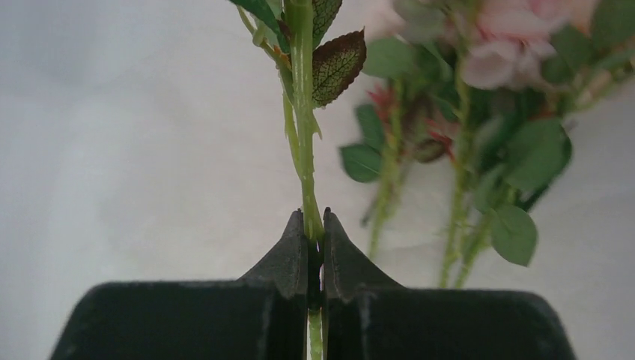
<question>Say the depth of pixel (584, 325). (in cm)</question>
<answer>23.8 centimetres</answer>
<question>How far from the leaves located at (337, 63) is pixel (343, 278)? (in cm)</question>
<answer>7.4 centimetres</answer>
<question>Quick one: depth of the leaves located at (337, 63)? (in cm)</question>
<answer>11.2 centimetres</answer>
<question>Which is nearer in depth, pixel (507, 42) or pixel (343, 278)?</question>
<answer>pixel (343, 278)</answer>
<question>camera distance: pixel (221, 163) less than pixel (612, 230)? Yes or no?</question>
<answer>no</answer>
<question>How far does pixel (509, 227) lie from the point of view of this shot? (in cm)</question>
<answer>21.0 centimetres</answer>
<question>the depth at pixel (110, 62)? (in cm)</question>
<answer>35.7 centimetres</answer>
